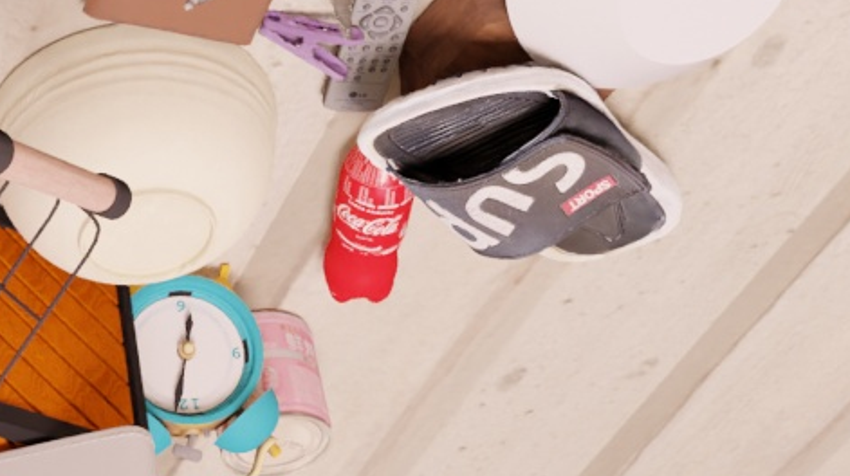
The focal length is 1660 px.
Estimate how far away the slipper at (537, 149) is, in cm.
85.8
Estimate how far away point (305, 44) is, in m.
0.800
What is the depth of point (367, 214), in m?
0.872
